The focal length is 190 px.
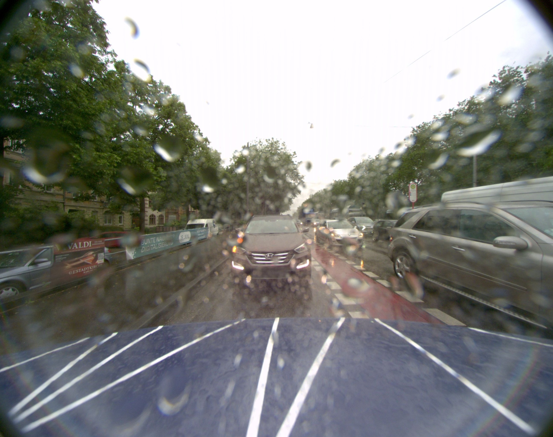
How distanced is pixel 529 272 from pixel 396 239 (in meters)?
2.51

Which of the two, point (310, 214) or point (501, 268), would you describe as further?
point (310, 214)

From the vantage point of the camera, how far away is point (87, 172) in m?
7.87

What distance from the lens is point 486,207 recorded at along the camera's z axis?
18.5 ft

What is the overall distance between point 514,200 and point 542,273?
4380 mm

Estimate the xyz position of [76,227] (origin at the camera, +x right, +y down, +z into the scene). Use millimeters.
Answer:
(-19259, 618, 18631)

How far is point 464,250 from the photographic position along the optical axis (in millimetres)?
2981

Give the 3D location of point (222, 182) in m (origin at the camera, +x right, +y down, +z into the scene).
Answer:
(-8.99, -6.24, 31.89)

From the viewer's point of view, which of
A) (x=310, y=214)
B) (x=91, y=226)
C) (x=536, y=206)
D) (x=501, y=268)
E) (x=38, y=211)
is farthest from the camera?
(x=310, y=214)

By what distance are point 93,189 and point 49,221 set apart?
13.6 m

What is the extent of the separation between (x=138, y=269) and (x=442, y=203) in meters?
10.7

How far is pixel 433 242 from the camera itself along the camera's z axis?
360cm

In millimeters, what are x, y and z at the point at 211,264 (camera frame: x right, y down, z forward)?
(-2351, 1539, 6866)

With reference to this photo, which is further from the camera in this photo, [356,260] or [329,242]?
[329,242]

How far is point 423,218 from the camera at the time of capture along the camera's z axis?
13.7 ft

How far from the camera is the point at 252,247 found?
175 inches

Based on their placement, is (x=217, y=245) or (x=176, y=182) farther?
(x=176, y=182)

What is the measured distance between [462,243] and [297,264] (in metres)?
2.75

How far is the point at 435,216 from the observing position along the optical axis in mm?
3863

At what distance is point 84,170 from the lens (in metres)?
7.84

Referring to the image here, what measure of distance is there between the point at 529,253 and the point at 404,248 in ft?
6.75

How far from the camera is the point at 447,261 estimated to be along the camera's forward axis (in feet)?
10.6

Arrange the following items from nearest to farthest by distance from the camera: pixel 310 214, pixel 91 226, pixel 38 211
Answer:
pixel 38 211, pixel 91 226, pixel 310 214
